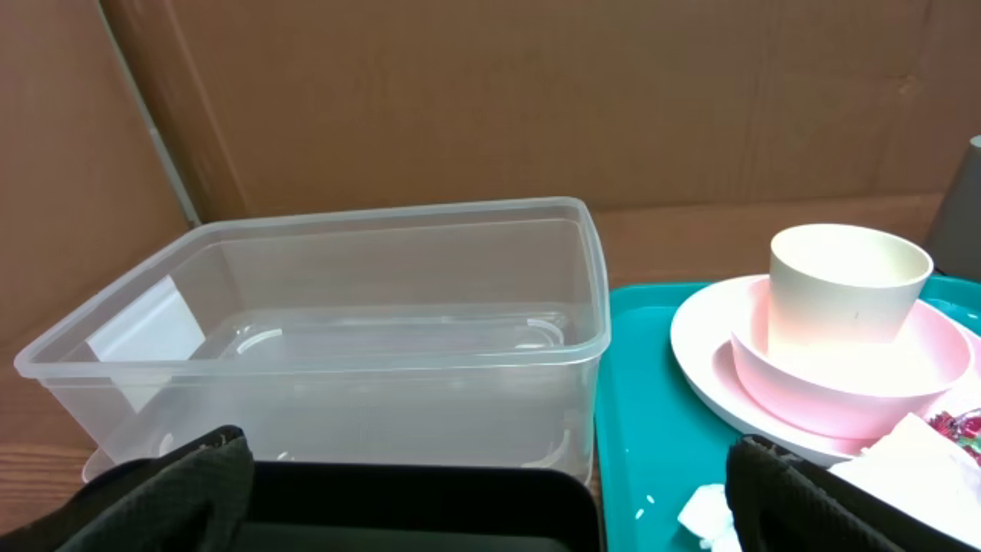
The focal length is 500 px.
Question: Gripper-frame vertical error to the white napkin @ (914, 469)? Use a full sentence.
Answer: The up/down offset of the white napkin @ (914, 469) from the tool axis, in the end effector's frame, is 10.0 centimeters down.

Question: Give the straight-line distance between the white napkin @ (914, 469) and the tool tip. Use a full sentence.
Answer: The straight-line distance between the gripper tips and the white napkin @ (914, 469) is 23.0 centimeters.

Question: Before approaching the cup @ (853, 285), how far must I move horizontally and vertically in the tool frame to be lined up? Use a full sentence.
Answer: The in-plane displacement from the gripper axis to the cup @ (853, 285) amounts to 18.6 centimeters to the right and 4.3 centimeters down.

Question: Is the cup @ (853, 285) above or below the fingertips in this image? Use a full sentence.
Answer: The cup @ (853, 285) appears above the fingertips in the image.

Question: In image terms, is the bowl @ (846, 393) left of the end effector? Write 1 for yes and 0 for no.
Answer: 0

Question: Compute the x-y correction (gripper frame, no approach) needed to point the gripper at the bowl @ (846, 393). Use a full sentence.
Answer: The in-plane displacement from the gripper axis to the bowl @ (846, 393) amounts to 17.9 centimeters to the right and 8.9 centimeters down.

